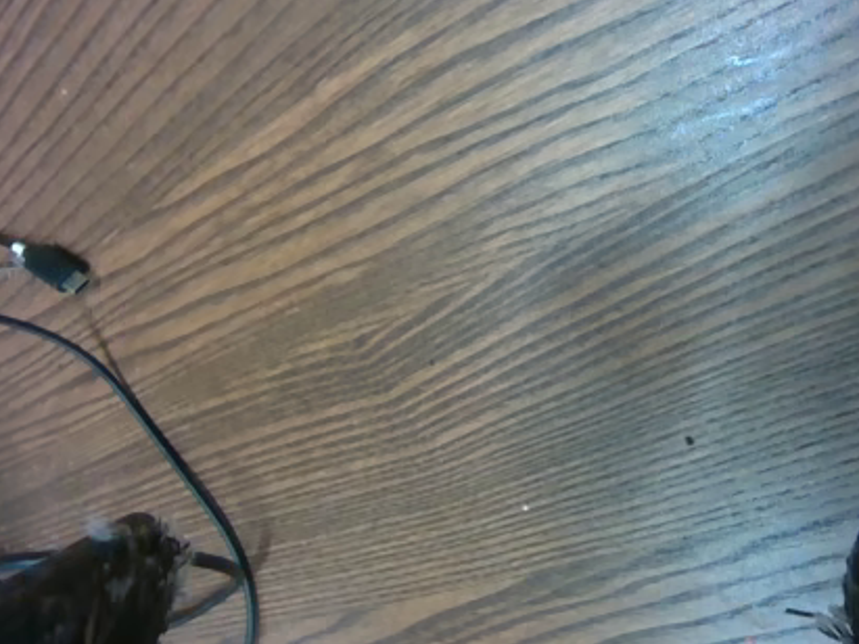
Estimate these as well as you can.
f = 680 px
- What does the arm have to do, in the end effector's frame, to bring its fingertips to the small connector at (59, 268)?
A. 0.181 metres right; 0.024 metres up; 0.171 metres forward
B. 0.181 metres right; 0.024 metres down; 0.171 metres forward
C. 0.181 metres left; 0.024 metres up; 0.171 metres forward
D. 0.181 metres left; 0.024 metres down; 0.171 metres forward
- D. 0.181 metres left; 0.024 metres down; 0.171 metres forward
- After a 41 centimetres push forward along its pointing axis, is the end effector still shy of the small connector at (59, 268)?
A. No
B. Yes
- A. No
